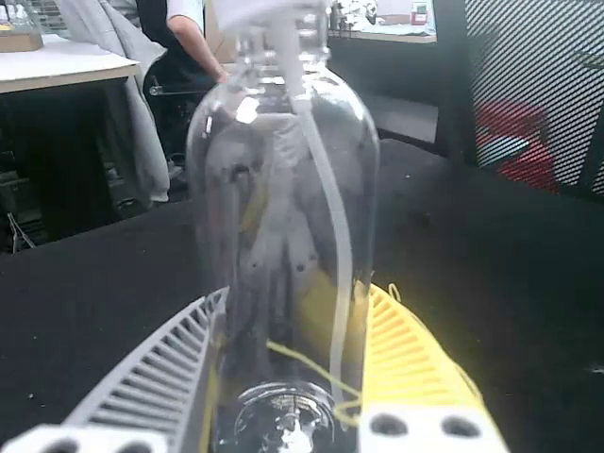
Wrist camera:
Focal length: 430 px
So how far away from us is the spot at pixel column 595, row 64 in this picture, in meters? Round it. 0.33
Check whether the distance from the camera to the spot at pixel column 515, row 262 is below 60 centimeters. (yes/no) yes
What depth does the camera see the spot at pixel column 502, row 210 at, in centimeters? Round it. 40
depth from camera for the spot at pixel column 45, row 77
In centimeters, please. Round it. 117
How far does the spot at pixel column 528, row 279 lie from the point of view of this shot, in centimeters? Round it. 31
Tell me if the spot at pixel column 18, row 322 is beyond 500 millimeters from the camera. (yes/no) no
